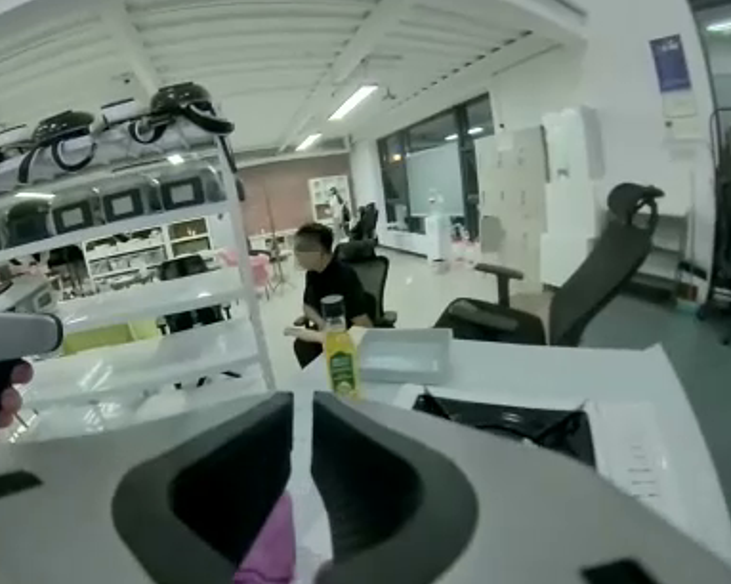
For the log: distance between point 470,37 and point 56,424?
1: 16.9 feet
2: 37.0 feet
1
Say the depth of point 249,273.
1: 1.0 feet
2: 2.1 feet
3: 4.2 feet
3
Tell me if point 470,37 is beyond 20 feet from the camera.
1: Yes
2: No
2
